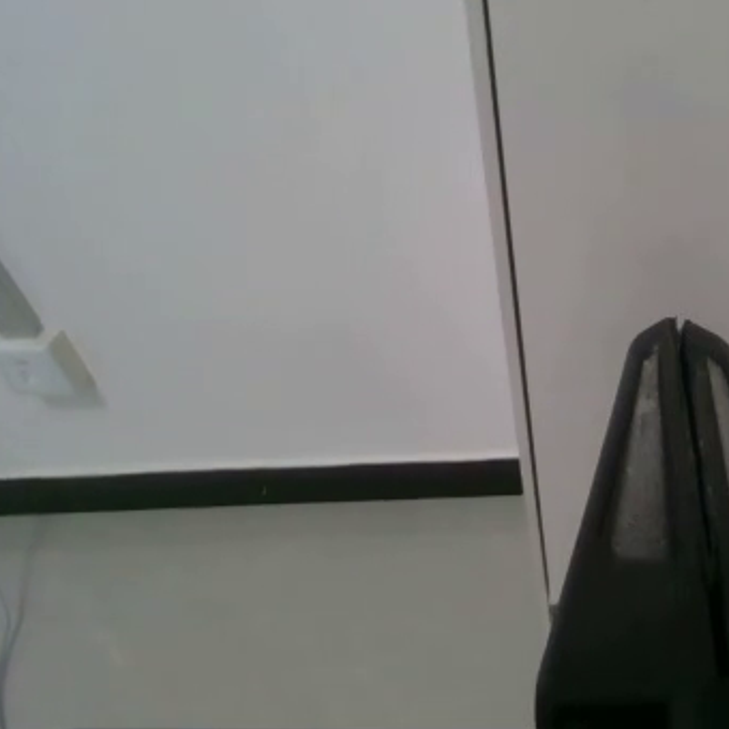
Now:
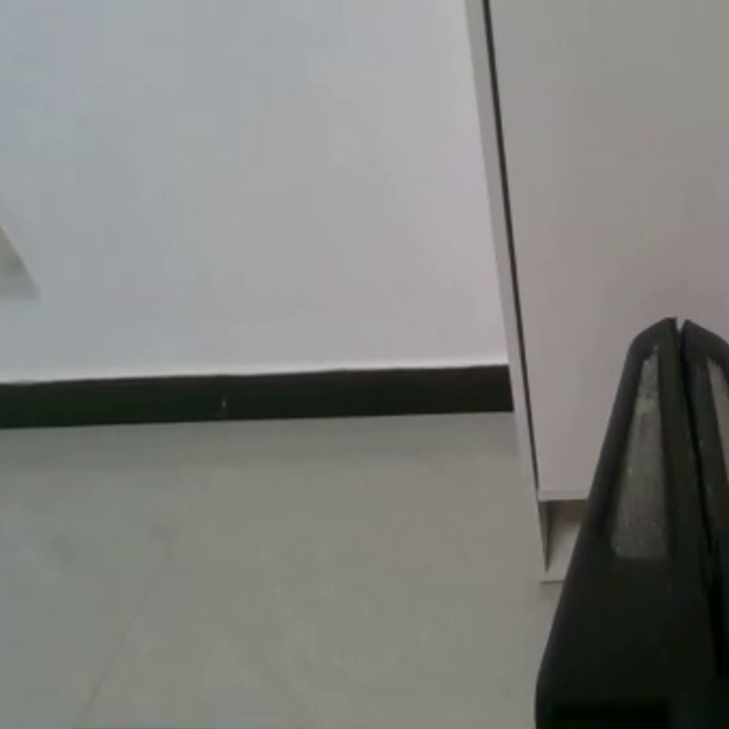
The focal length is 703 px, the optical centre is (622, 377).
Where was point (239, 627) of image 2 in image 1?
[288, 703]
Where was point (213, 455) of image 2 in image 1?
[256, 537]
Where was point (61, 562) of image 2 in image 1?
[128, 641]
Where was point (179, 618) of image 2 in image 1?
[235, 695]
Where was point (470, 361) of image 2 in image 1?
[483, 454]
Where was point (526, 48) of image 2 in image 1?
[546, 309]
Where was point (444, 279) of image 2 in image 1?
[464, 390]
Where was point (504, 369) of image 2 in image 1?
[515, 461]
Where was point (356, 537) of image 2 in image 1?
[387, 617]
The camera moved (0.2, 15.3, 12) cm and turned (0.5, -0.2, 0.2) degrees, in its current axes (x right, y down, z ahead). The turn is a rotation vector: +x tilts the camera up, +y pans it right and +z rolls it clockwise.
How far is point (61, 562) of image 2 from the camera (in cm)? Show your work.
In image 1: (128, 641)
Lens distortion: too large to triangulate
Estimated depth ≈ 84.3 cm
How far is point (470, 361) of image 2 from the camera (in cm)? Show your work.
In image 1: (483, 454)
Lens distortion: small
With the camera's turn undone = (483, 454) rotated by (-0.5, 0.2, -0.2) degrees = (486, 461)
Shift in y = 461 - 361 = 100 px
Pixels from centre = 461 - 377 = 84 px
Depth = (focal length × move down - pixels from centre × move ahead) / shift = (703 × 15.3 - 84 × 12) / 100 = (10755.9 - 1008) / 100 = 9747.9 / 100 = 97.5 cm
